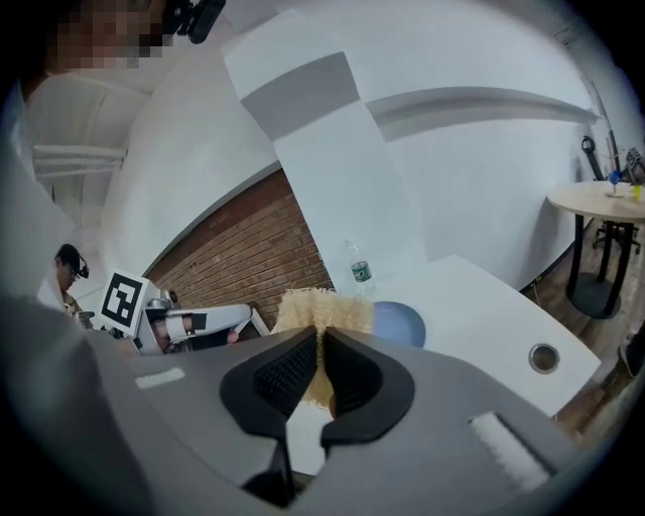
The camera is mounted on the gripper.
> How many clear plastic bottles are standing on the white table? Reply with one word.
One
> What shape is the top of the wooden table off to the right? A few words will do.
Round
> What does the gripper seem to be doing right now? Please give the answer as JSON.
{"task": "gripping or handling a beige, fluffy-looking cloth at a white table"}
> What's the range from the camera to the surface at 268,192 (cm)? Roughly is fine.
79 centimetres.
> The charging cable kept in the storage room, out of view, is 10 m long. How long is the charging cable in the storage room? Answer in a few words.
10 m
